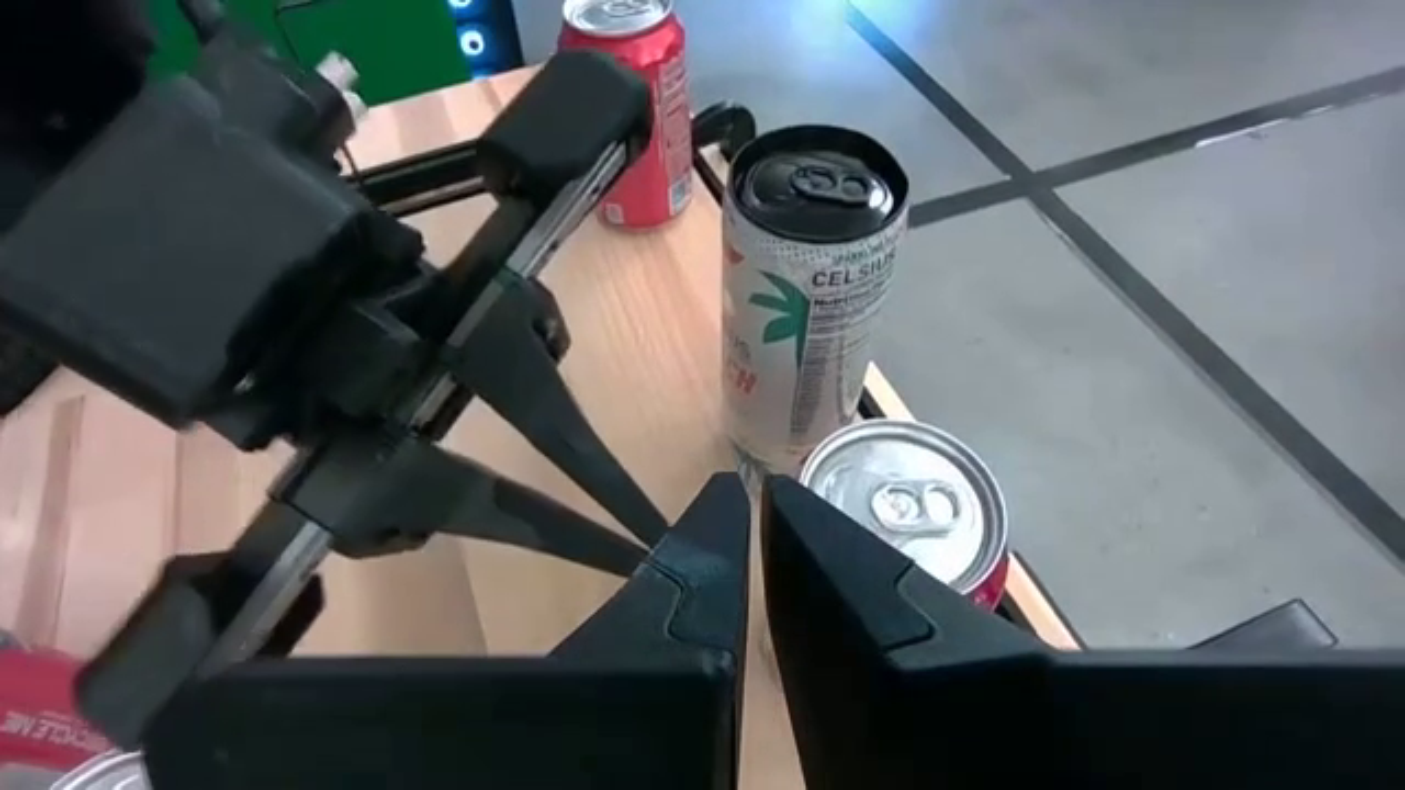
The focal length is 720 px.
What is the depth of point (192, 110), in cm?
10.8
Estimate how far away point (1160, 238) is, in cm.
161.1
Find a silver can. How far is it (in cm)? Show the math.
Pixel: (890, 470)
Endpoints: (838, 432), (1008, 553)
Size in the image = √((1008 − 838)² + (553 − 432)²) = 209 px
Real size ≈ 5.3 cm
Depth = focal length × real size / size in the image = 720 × 5.3 / 209 = 18.3 cm
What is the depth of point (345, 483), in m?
0.158
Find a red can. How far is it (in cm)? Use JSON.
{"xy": [637, 200], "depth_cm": 40.6}
